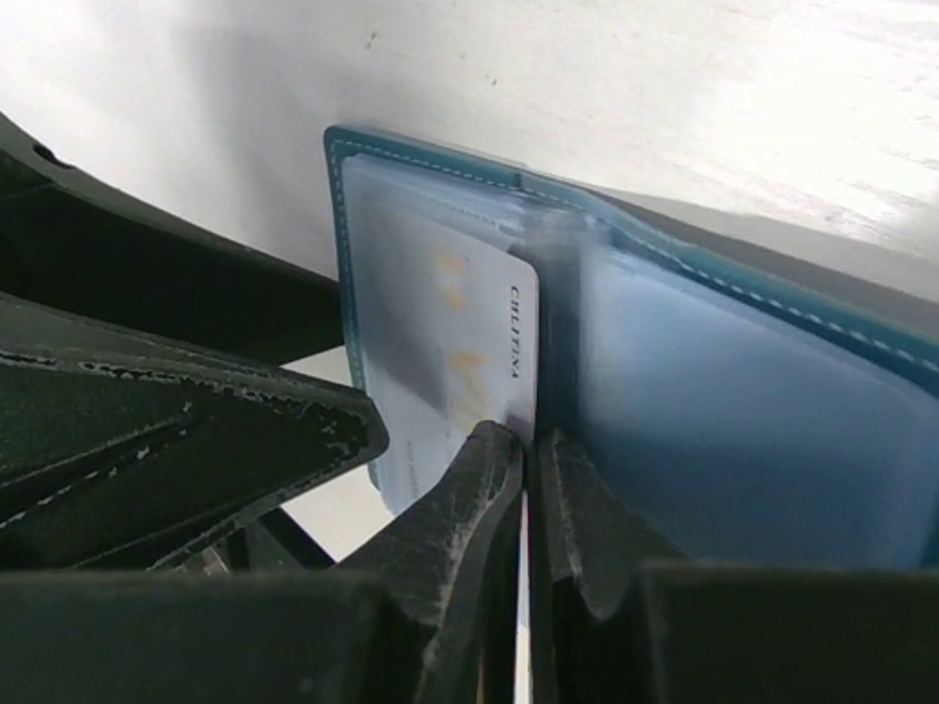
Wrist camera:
To centre the card holder at pixel (805, 435) in the frame, would a right or left pan of the camera help? Answer: right
Suppose the lens faces north horizontally: is the card holder at pixel (805, 435) more to the east or west of the image centre? Answer: east
